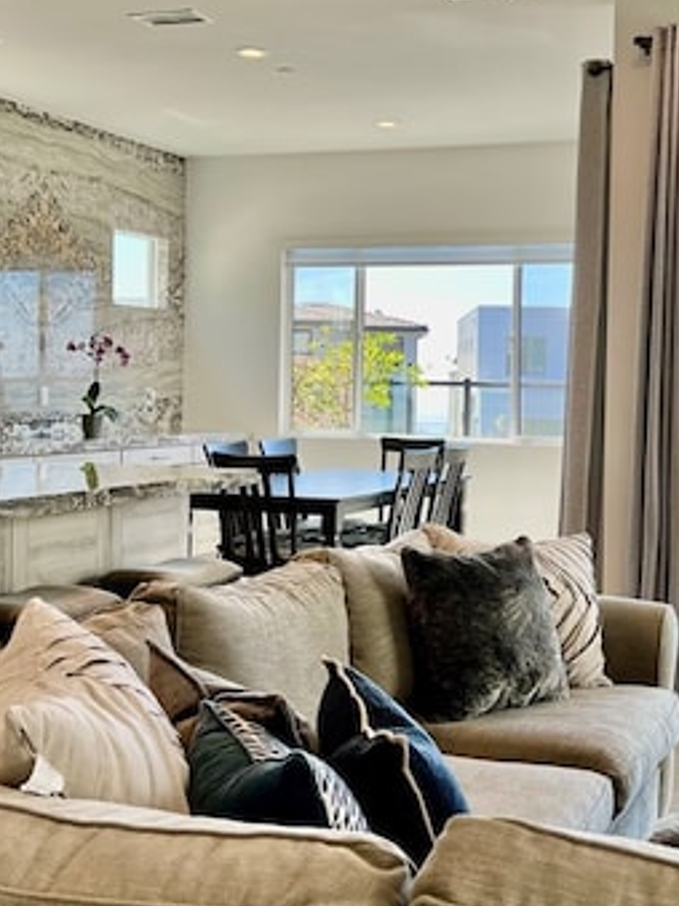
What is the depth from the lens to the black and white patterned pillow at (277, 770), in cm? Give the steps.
Opposite edges: (187, 793), (367, 819)
Physical size across the line of sight ≈ 20.5 cm
Apparent size = √((367 − 187)² + (819 − 793)²) = 182 px
Focal length ≈ 1160 px
Distance from the camera = focal length × physical size ÷ apparent size = 1160 × 20.5 ÷ 182 = 130.7 cm
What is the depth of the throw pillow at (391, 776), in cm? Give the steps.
Opposite edges: (324, 662), (442, 833)
Physical size across the line of sight ≈ 25.3 cm
Apparent size = √((442 − 324)² + (833 − 662)²) = 208 px
Distance from the camera = focal length × physical size ÷ apparent size = 1160 × 25.3 ÷ 208 = 141.1 cm
